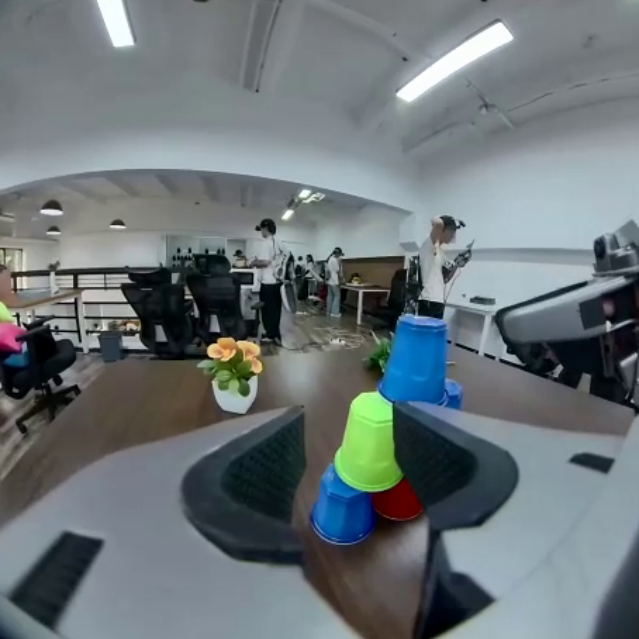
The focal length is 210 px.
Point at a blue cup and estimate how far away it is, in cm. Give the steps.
Location: (415, 369)
Opposite edges: (390, 358), (445, 360)
Apparent span = sqrt((445 - 390)^2 + (360 - 358)^2) = 55 px
Physical span ≈ 5.0 cm
Distance from the camera = focal length * physical span / apparent span = 210 * 5.0 / 55 = 19.1 cm
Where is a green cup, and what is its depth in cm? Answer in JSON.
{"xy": [365, 459], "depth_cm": 16.4}
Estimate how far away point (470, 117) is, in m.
1.948
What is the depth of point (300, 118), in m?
2.319
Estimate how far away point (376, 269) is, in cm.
447.9
